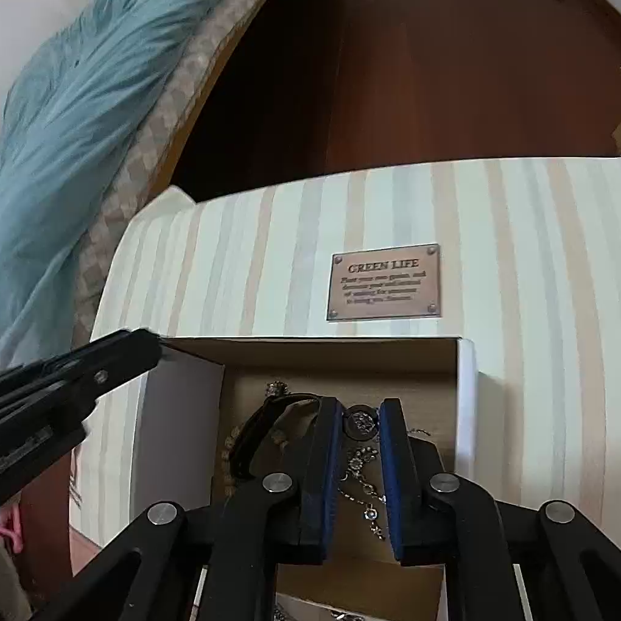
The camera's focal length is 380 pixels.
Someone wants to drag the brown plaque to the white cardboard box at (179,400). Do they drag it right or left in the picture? Left
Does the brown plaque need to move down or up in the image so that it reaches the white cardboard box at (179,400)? Down
